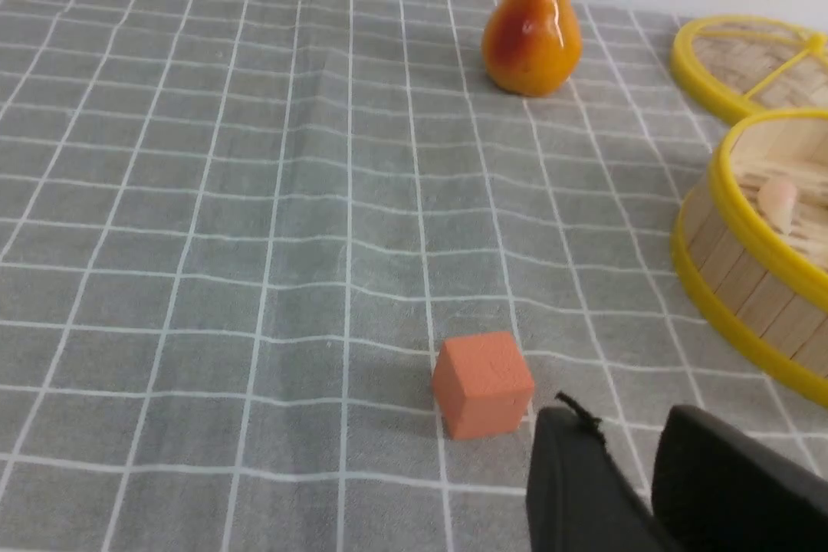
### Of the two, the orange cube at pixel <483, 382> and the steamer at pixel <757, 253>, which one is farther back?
the steamer

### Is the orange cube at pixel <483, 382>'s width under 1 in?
no

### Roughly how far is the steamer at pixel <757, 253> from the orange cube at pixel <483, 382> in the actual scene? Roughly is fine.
18 cm

